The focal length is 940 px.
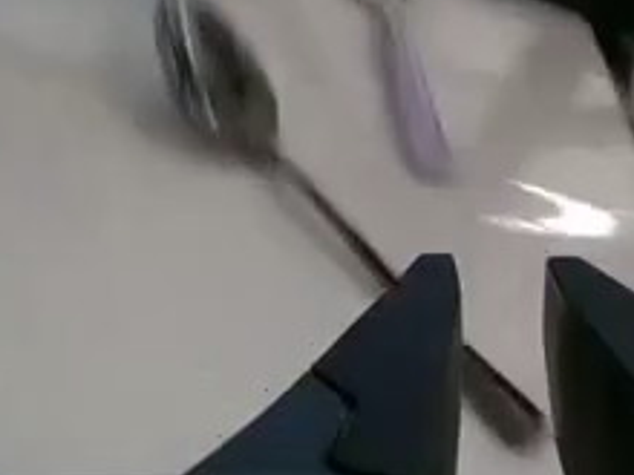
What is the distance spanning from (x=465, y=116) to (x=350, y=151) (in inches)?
2.88

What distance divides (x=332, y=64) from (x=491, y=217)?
0.099 metres

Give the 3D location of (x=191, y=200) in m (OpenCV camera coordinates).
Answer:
(-0.041, -0.013, 0.322)

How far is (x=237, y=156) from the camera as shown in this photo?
1.130 ft

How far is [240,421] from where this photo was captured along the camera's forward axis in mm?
272

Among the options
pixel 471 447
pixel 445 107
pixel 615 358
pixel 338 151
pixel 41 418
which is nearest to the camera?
pixel 615 358

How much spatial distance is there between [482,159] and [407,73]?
5.5cm

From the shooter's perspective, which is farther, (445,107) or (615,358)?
(445,107)

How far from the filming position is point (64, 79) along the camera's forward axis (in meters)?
0.339

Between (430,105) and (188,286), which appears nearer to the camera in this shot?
(188,286)

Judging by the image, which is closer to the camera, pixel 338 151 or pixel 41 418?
pixel 41 418

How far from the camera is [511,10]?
50.4 cm

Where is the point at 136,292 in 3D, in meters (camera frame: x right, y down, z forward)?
(-0.053, 0.016, 0.290)

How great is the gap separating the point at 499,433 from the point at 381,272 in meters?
0.067

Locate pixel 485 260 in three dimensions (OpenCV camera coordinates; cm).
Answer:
(6.5, 0.8, 35.4)

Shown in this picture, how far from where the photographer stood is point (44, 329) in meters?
0.270

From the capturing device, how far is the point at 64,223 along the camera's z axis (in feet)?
0.974

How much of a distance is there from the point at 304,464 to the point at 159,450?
0.665 feet

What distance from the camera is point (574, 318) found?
0.089 m

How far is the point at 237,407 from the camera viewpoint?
275 mm

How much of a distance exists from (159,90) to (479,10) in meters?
0.212

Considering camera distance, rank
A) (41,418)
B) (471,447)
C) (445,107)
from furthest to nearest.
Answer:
(445,107) → (471,447) → (41,418)

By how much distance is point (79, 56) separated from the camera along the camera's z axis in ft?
1.147
